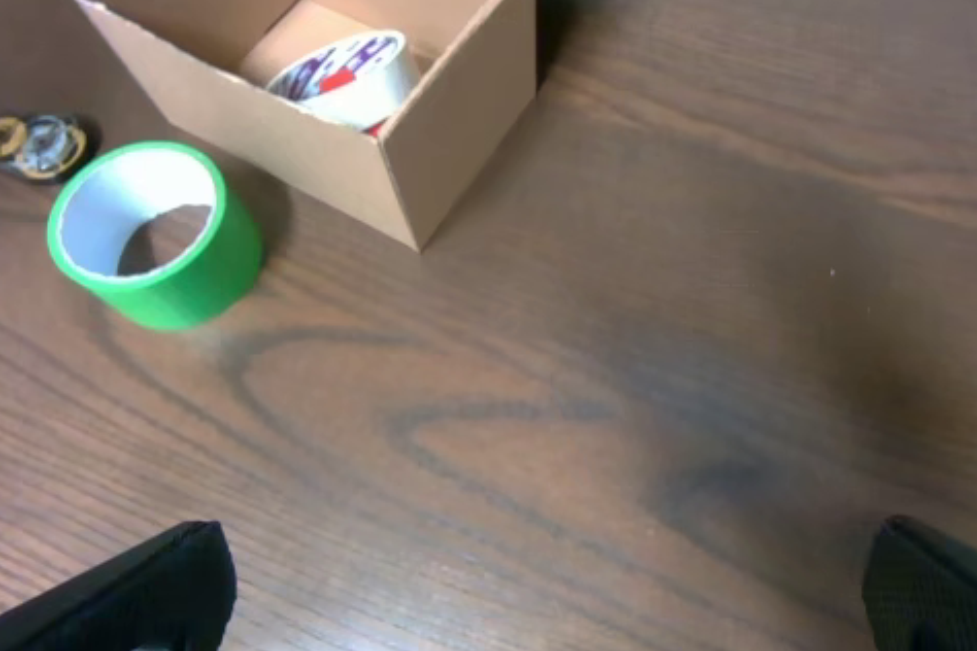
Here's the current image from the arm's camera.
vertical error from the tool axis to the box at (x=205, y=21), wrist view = 7.3 centimeters up
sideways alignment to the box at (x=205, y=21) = 20.6 centimeters to the left
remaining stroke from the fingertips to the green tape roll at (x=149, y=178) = 29.3 centimeters
